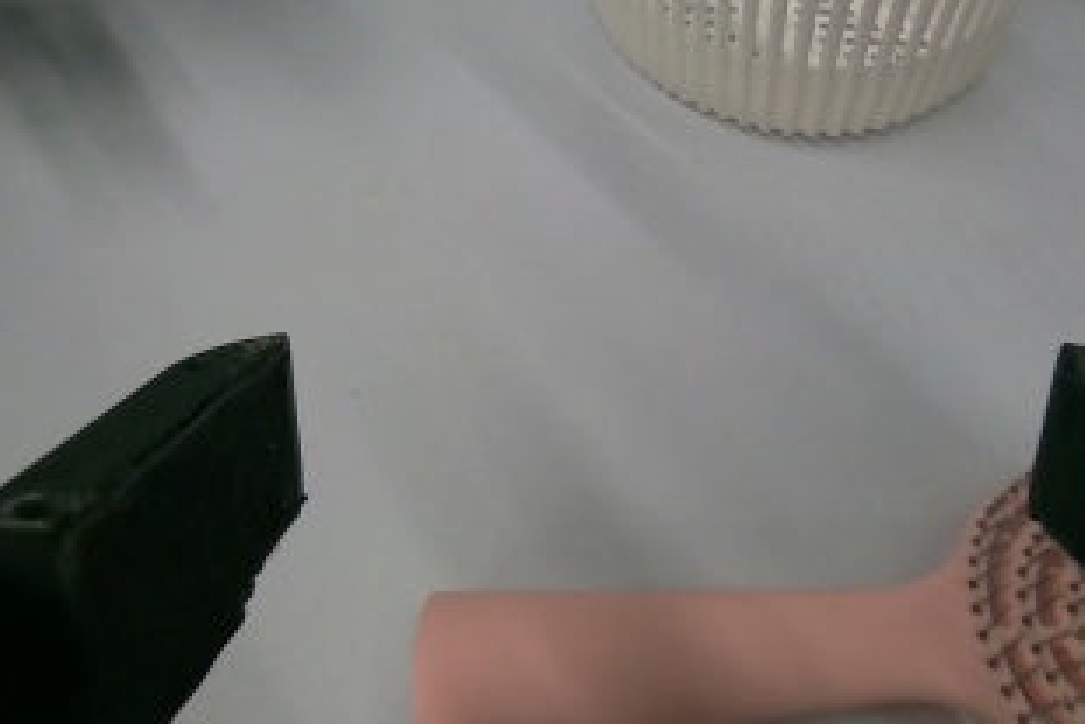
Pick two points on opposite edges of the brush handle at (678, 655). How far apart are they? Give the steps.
True size ≈ 10.3 cm
Edges: (417, 665), (973, 645)
Size in the image = √((973 - 417)² + (665 - 645)²) = 556 px
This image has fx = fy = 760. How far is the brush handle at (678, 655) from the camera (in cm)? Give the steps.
Distance = focal length · true size / size in the image = 760 · 10.3 / 556 = 14.1 cm
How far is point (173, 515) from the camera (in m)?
0.065
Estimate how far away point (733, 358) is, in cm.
20.3
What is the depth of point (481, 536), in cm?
18.1
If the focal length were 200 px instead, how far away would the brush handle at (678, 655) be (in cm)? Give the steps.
Distance = focal length · true size / size in the image = 200 · 10.3 / 556 = 3.7 cm
